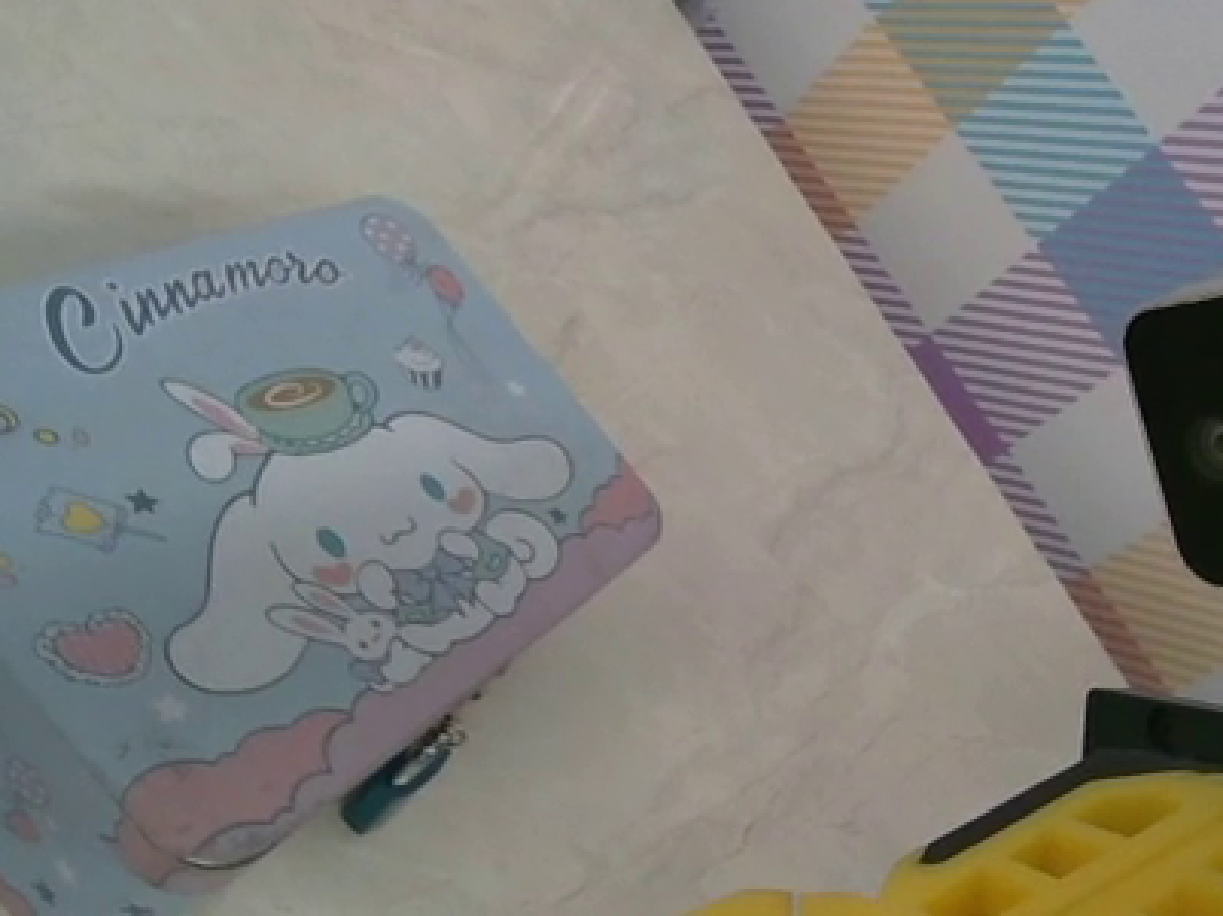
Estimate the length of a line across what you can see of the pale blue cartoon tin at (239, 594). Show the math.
Real size ≈ 12.7 cm
Endpoints: (3, 293), (375, 767)
Size in pixels = sqrt((375 - 3)^2 + (767 - 293)^2) = 603 px
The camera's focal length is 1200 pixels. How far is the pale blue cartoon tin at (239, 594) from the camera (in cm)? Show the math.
Depth = focal length * real size / size in pixels = 1200 * 12.7 / 603 = 25.3 cm
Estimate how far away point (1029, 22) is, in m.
0.682
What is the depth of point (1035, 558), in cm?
65.6
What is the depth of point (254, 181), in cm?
42.0
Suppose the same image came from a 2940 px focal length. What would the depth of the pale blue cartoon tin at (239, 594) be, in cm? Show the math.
Depth = focal length * real size / size in pixels = 2940 * 12.7 / 603 = 61.9 cm
